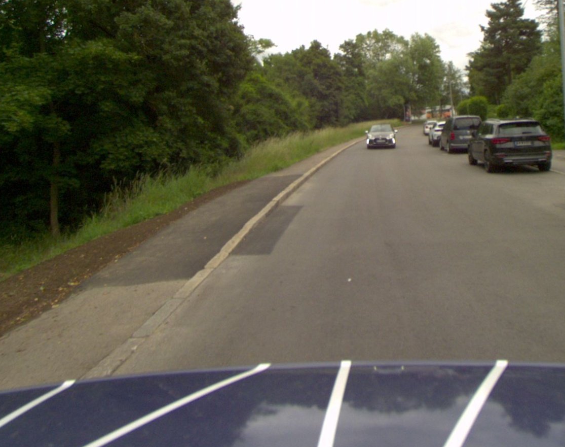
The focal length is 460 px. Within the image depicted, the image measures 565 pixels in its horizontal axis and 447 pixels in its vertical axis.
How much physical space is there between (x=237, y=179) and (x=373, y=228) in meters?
7.29

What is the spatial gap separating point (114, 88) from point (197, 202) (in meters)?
4.10

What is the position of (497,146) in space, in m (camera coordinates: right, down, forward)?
(6.21, -2.12, 12.41)

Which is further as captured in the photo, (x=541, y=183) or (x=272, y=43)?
(x=272, y=43)

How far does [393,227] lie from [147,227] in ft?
16.2

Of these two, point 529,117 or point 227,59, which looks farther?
point 529,117

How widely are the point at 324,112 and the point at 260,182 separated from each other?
111 ft

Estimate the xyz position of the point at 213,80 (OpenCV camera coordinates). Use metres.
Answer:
(-2.19, -4.61, 14.75)

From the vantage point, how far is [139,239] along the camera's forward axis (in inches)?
318

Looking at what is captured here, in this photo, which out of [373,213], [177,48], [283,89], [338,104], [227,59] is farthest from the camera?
[338,104]

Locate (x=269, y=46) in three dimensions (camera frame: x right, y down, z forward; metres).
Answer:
(-0.84, -12.21, 30.81)

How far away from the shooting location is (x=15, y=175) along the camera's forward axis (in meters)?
17.5

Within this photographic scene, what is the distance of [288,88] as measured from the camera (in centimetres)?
3772

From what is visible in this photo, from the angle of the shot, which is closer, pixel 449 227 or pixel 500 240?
pixel 500 240

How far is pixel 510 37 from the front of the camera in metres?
52.2

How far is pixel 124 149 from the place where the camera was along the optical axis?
46.1 ft

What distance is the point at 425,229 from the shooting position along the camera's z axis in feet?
29.0

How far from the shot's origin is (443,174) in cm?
1744

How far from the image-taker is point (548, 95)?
2342cm

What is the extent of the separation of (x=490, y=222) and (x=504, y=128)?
140ft

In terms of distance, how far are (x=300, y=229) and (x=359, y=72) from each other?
6410cm

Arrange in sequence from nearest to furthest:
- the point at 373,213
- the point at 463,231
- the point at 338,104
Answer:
the point at 463,231, the point at 373,213, the point at 338,104

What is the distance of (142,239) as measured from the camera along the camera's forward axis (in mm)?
8082
